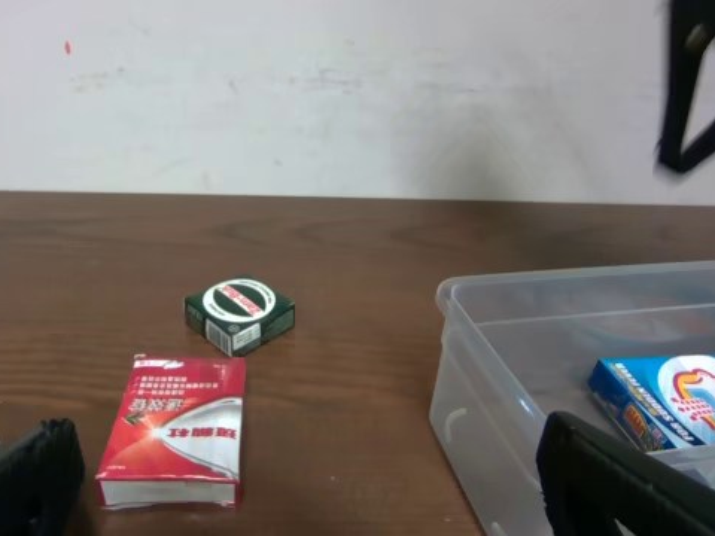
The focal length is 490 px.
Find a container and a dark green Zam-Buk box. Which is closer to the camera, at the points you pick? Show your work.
Container: at (535, 322), depth ≈ 31.0 cm
Dark green Zam-Buk box: at (240, 313), depth ≈ 36.2 cm
Depths: 31.0 < 36.2
Closer to the camera: container
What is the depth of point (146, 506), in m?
0.26
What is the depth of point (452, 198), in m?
0.64
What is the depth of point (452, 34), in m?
0.53
